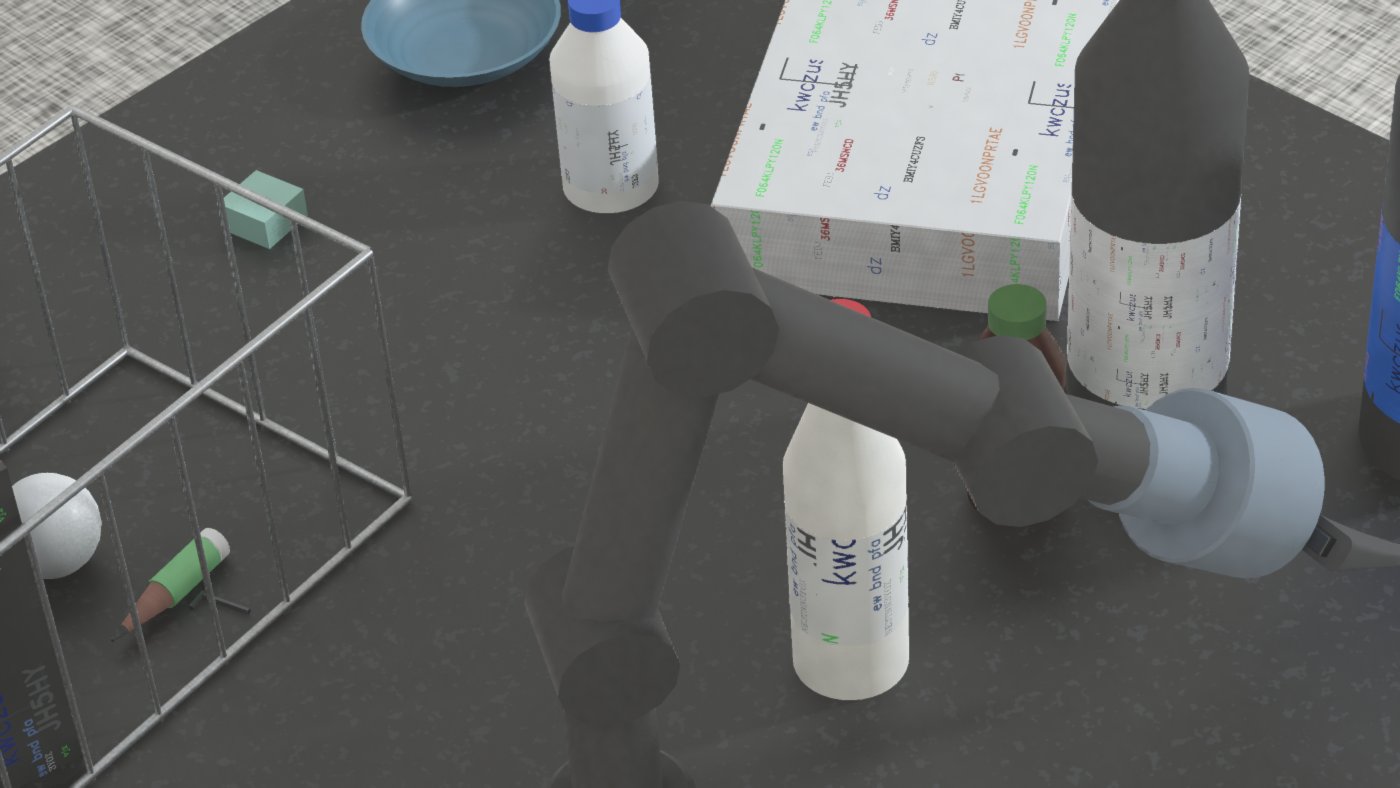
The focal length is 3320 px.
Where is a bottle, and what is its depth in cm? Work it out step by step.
Location: (603, 110)
Edge pixels: (555, 109), (652, 101)
Apparent span = √((652 − 555)² + (109 − 101)²) = 97 px
True span ≈ 5.8 cm
Distance from the camera = focal length × true span ÷ apparent span = 3320 × 5.8 ÷ 97 = 198.5 cm
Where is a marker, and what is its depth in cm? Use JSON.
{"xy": [177, 579], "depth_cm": 176.1}
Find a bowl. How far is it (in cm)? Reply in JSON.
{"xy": [458, 37], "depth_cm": 212.9}
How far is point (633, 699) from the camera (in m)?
1.520
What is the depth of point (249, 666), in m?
1.734
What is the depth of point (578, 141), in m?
1.963
